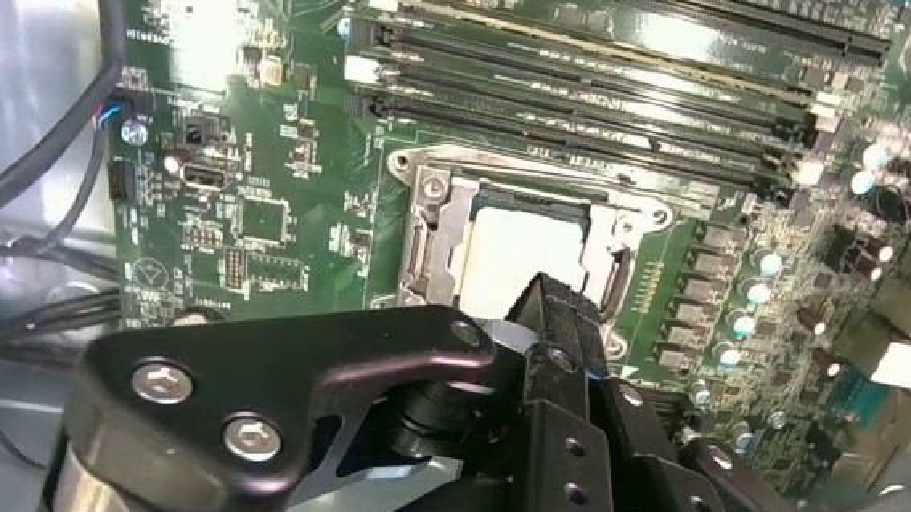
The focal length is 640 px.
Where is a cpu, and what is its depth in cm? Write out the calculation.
Pixel: (518, 256)
Endpoints: (465, 259), (579, 275)
Size in pixels = sqrt((579 - 465)**2 + (275 - 259)**2) = 115 px
Real size ~ 4.2 cm
Depth = focal length * real size / size in pixels = 640 * 4.2 / 115 = 23.4 cm
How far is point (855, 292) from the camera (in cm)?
25.4
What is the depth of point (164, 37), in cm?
19.8
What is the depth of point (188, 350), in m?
0.078
